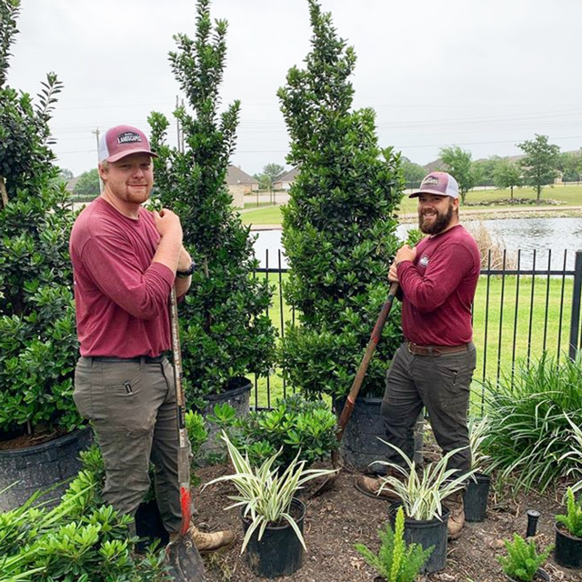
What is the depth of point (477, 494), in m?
3.912
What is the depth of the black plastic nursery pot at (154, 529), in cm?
349.8
